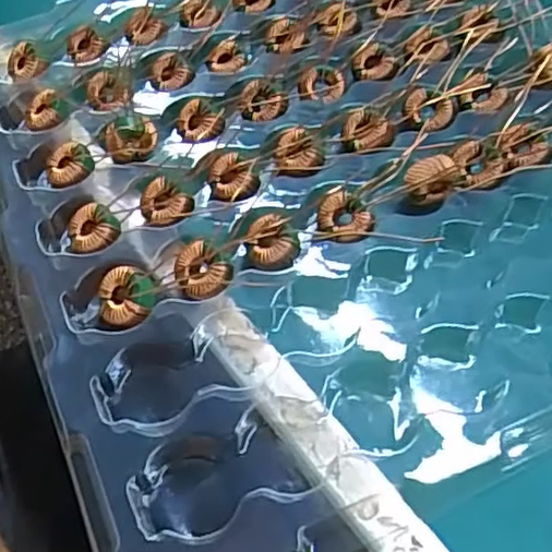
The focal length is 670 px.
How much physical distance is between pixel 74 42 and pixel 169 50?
0.162 feet

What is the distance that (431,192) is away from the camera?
0.952 feet

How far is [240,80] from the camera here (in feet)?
1.05

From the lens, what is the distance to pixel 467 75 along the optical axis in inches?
12.69

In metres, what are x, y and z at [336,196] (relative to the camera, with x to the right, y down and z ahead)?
(0.023, -0.034, 0.280)

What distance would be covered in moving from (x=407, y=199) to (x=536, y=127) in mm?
71

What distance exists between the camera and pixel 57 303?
0.805 ft

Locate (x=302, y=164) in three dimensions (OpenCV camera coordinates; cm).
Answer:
(1.0, -4.9, 29.0)

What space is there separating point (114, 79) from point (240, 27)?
7.5 centimetres

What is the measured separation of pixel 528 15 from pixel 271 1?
12.8 cm

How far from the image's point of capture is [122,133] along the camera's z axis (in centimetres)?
28.7

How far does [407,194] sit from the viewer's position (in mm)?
288

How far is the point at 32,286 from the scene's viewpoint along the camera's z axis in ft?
0.83

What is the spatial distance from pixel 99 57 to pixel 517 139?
7.78 inches

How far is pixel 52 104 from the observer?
0.974ft

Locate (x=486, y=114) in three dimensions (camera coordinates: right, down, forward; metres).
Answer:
(0.094, -0.075, 0.317)

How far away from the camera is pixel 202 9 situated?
1.118 ft
